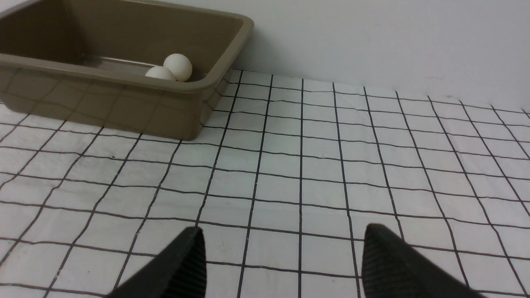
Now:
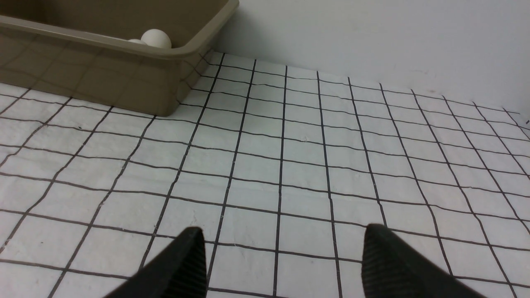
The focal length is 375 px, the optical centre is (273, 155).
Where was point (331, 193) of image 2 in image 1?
[349, 211]
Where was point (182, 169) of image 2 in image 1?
[208, 193]
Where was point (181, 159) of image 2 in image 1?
[207, 183]
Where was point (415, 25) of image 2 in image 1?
[428, 34]
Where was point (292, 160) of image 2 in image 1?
[311, 178]
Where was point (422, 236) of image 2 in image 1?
[439, 250]
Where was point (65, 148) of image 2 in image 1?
[101, 179]
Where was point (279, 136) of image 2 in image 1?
[297, 154]
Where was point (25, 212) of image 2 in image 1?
[72, 243]
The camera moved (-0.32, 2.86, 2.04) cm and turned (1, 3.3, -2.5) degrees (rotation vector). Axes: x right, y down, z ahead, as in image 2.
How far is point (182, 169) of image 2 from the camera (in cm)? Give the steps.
Same point in image 1: (208, 193)
Lens distortion: small
Without the rotation = (208, 193) rotated by (-1, -3.3, 2.5) degrees = (184, 197)
Shift in y = 197 - 169 = 28 px
Pixels from centre = 197 - 155 = 42 px
Depth = (focal length · move down - pixels from centre · move ahead) / shift = (375 · 2.86 - 42 · 2.04) / 28 = (1072.5 - 85.68) / 28 = 986.82 / 28 = 35.2 cm
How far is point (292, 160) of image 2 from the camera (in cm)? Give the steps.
Same point in image 1: (311, 178)
Lens distortion: small
Without the rotation = (311, 178) rotated by (-1, -3.3, 2.5) degrees = (288, 186)
Shift in y = 186 - 160 = 26 px
Pixels from centre = 186 - 155 = 31 px
Depth = (focal length · move down - pixels from centre · move ahead) / shift = (375 · 2.86 - 31 · 2.04) / 26 = (1072.5 - 63.24) / 26 = 1009.26 / 26 = 38.8 cm
